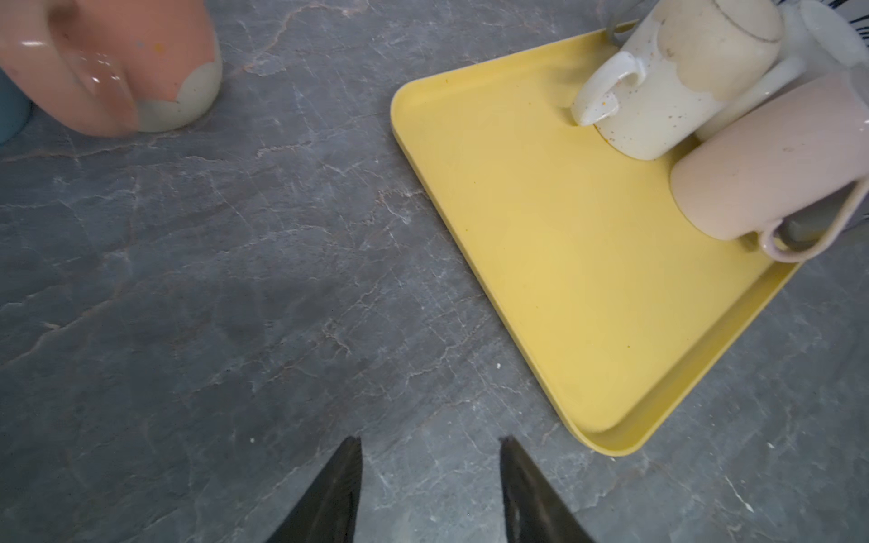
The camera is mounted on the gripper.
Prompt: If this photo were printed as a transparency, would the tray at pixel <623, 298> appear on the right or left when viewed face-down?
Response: left

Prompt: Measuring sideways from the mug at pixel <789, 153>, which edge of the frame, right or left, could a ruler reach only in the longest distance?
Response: left

